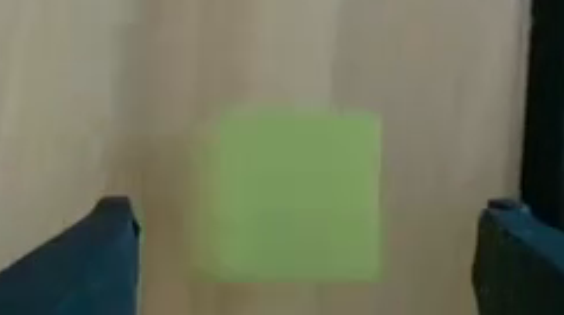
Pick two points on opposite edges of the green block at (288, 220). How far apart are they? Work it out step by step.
Actual size ≈ 2.9 cm
Endpoints: (288, 112), (288, 279)
Size in pixels = 279 − 112 = 167 px
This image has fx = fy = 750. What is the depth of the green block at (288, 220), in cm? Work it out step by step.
Distance = focal length × actual size ÷ size in pixels = 750 × 2.9 ÷ 167 = 13.0 cm
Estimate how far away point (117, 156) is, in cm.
15.4
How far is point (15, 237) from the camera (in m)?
0.147
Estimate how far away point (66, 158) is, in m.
0.151
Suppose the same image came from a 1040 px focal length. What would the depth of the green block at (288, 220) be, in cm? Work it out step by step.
Distance = focal length × actual size ÷ size in pixels = 1040 × 2.9 ÷ 167 = 18.1 cm
